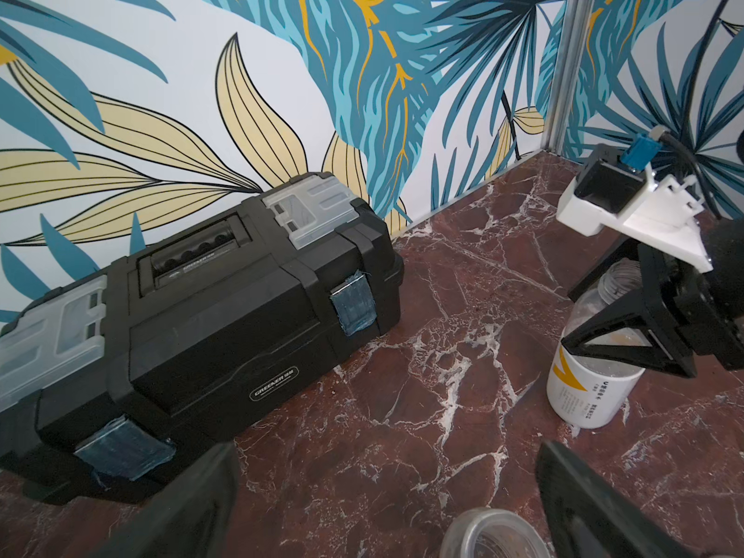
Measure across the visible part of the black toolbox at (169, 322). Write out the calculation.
Physical span ≈ 23.8 cm
Opposite edges: (123, 257), (243, 429)
Span in the image = √((243 - 123)² + (429 - 257)²) = 210 px
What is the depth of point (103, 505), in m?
0.369
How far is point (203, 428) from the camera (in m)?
0.348
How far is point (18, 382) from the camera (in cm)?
26.9
